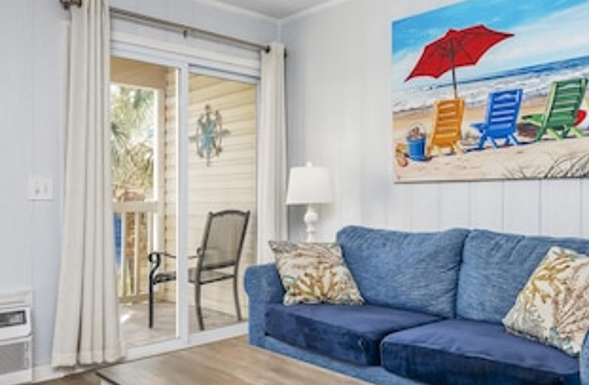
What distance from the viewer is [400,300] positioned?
2.96 meters

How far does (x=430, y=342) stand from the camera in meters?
2.20

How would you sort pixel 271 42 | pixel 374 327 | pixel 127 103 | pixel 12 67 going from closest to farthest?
1. pixel 374 327
2. pixel 12 67
3. pixel 127 103
4. pixel 271 42

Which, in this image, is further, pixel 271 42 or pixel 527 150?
pixel 271 42

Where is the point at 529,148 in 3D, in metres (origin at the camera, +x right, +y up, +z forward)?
(1.19, 0.21, 2.91)

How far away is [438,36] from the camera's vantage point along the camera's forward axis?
11.0 ft

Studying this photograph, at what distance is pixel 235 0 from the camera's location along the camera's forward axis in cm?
402

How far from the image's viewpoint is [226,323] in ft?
13.5

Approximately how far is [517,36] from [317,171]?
136 cm

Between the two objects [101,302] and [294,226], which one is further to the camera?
[294,226]

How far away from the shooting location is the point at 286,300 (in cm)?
303

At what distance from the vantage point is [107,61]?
3.36 metres

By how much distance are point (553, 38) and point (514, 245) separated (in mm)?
1035

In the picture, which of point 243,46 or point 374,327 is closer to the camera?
point 374,327

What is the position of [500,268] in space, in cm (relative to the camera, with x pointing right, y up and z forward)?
(96, -36, 263)

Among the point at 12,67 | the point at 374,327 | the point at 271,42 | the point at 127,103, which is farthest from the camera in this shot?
the point at 271,42

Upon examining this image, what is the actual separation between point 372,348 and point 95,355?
5.65 feet

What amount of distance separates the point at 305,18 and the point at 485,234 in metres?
2.23

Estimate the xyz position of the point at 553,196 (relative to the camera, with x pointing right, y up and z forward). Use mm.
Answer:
(1296, -29, 2855)

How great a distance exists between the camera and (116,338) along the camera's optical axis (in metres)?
3.28

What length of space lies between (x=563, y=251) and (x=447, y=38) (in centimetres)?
147

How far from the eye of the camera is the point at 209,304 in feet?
13.1

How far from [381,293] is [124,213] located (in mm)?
1767
